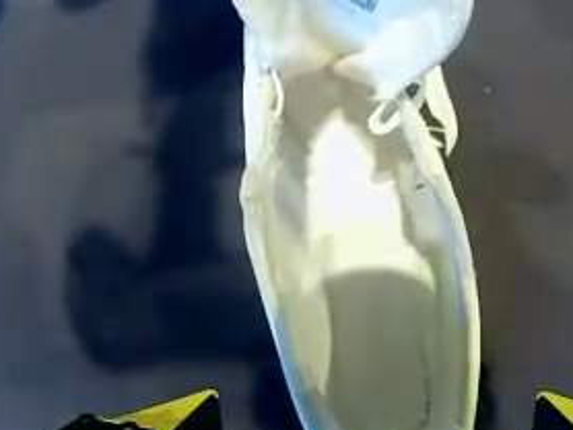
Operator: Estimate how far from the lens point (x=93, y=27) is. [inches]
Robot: Approx. 12 inches.
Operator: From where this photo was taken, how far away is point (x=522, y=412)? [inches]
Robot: Approx. 8 inches.
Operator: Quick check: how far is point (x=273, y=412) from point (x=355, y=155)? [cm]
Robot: Approx. 15 centimeters.
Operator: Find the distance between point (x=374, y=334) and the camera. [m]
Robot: Approx. 0.22 meters.
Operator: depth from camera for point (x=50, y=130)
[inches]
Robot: Approx. 12 inches.
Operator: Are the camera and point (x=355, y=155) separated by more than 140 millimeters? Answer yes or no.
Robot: Yes.
